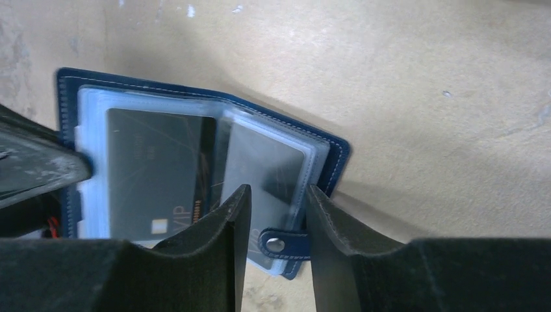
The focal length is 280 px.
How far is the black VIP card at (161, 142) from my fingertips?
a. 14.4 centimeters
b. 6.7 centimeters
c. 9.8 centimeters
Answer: b.
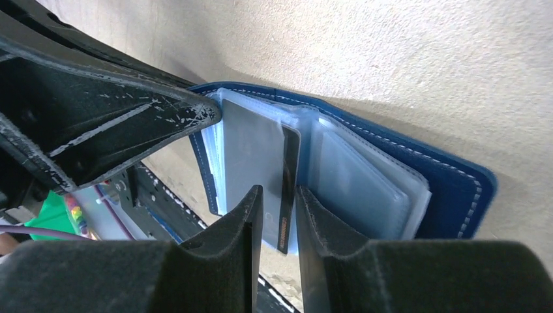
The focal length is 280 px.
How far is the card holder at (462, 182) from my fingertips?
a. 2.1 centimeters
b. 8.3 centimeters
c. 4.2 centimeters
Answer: b.
